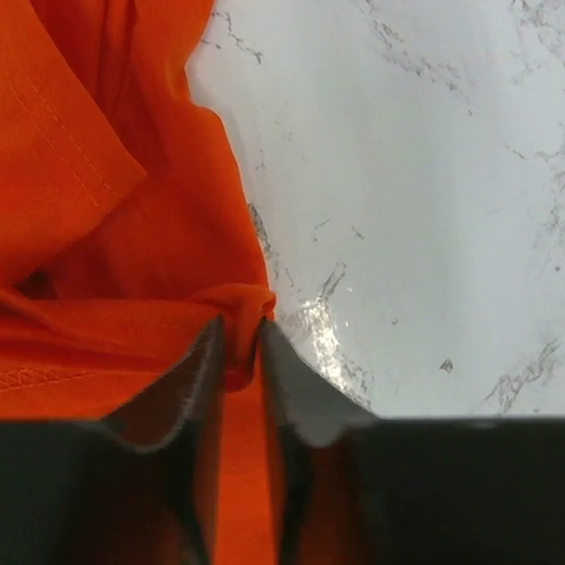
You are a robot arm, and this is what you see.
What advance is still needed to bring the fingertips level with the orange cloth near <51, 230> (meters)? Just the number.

0.027

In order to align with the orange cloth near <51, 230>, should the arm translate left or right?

left

